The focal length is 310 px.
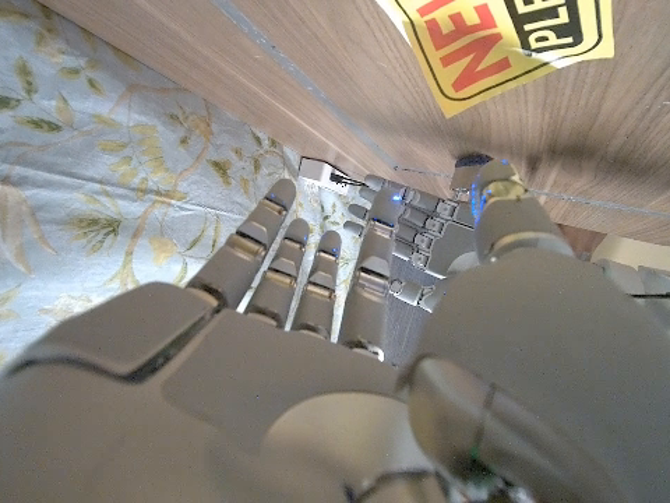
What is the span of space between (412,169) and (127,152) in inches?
17.57

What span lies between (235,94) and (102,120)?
0.555 feet

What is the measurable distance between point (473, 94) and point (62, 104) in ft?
1.438

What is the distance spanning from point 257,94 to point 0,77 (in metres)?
0.261

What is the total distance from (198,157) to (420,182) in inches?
16.37

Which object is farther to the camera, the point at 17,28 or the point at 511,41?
the point at 17,28

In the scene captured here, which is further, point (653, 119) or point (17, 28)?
point (17, 28)

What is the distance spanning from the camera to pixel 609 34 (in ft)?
0.545

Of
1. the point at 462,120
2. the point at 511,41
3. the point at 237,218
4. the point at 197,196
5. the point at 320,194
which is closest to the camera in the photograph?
the point at 511,41

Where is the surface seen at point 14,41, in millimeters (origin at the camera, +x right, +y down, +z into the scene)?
(-329, -199, 322)

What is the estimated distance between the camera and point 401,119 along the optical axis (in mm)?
361

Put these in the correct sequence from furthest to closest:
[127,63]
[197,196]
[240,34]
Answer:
1. [197,196]
2. [127,63]
3. [240,34]

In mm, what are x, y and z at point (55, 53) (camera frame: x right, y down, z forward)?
(-311, -202, 348)

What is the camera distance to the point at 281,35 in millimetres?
264

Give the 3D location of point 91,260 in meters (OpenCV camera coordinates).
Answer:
(-0.316, 0.011, 0.399)

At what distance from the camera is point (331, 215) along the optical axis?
91.1 centimetres

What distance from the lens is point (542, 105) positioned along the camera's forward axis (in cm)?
24.8

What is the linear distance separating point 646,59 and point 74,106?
0.521m

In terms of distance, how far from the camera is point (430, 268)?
0.373 metres

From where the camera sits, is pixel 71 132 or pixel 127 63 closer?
pixel 71 132

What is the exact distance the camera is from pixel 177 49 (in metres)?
0.355

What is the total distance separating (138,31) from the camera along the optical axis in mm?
338

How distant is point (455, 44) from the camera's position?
0.200m
